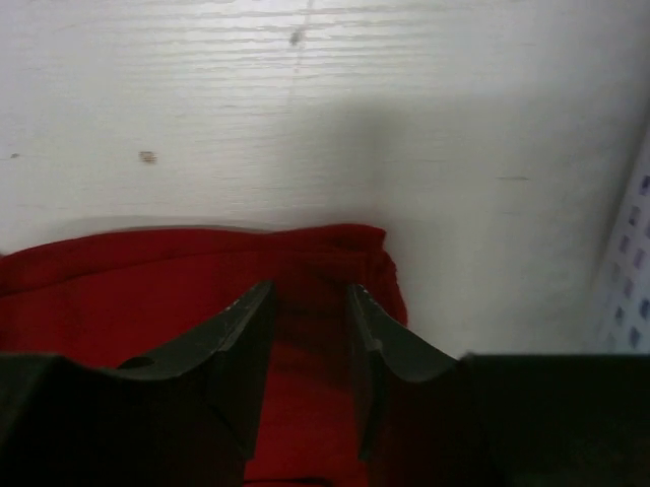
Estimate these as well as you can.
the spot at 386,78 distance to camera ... 0.143 m
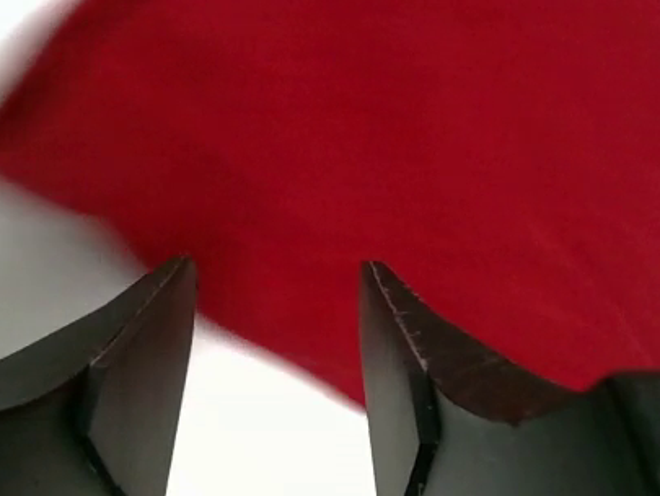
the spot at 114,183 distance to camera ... 0.171 m
